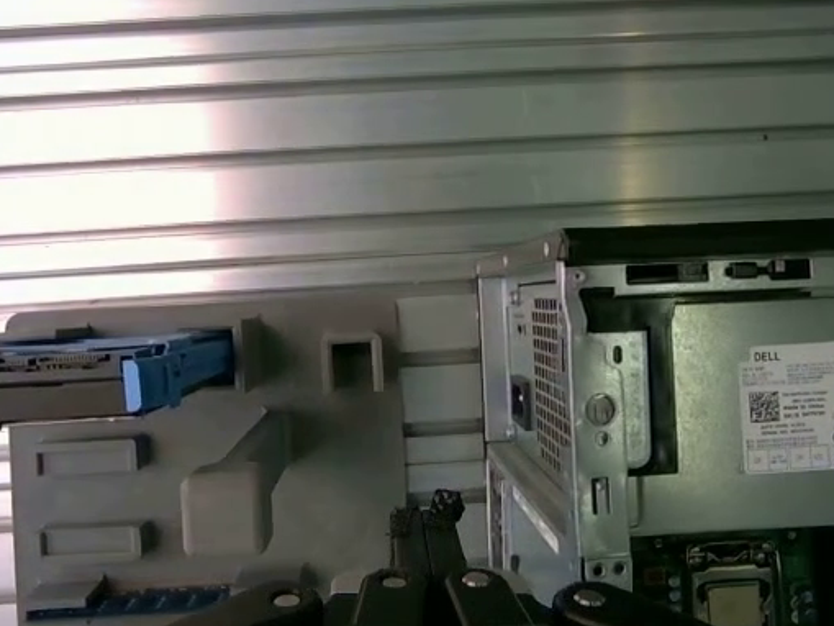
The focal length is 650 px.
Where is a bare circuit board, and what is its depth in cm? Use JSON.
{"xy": [746, 584], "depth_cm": 34.7}
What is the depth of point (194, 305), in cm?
36.3
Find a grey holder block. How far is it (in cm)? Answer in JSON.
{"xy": [225, 498], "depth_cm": 22.2}
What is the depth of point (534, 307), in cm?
30.0
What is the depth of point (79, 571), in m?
0.35
